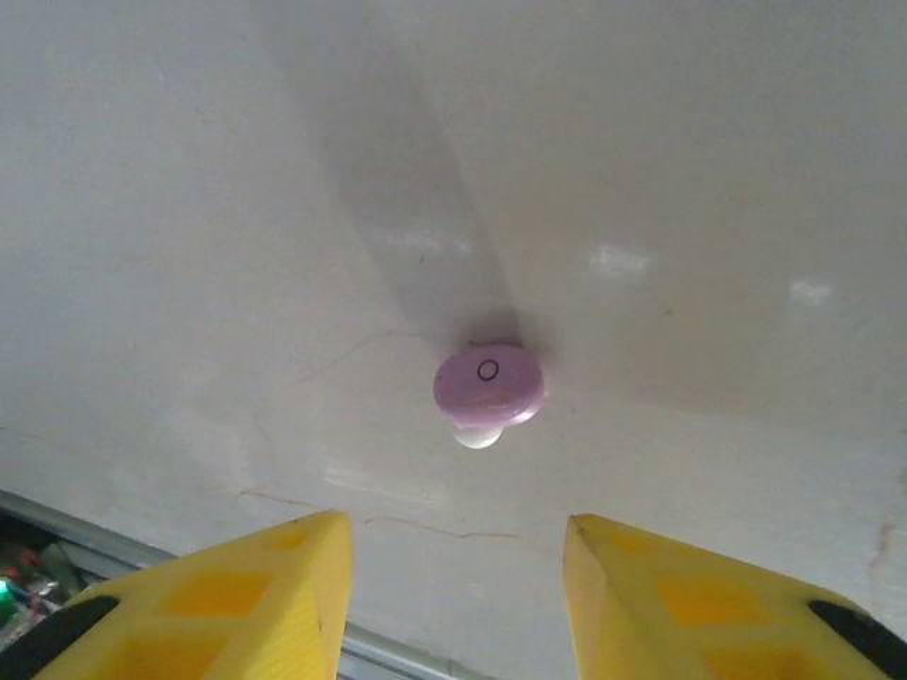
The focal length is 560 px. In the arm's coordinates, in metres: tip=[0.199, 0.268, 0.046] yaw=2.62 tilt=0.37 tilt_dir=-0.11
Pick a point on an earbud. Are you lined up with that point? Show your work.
Earbud: at (488, 386)
Going straight down, the gripper lands at: (502, 432)
Error right in the picture ≈ -0.002 m
Error up in the picture ≈ 0.015 m
Picture right, in the arm's axes = (cos(yaw), sin(yaw)) = (cos(2.62), sin(2.62)) = (-0.867, 0.498)
Picture up, in the arm's axes = (-sin(yaw), cos(yaw)) = (-0.498, -0.867)
Move = error right × picture right + error up × picture up = -0.002 × (-0.867, 0.498) + 0.015 × (-0.498, -0.867) = (-0.006, -0.014) m
Goal = tip + move = (0.199, 0.268) + (-0.006, -0.014) = (0.193, 0.254) m
Distance to move = √((-0.006)² + (-0.014)²) = 0.015 m
Lined up (within 0.02 m)? 0.015 < 0.02, so yes
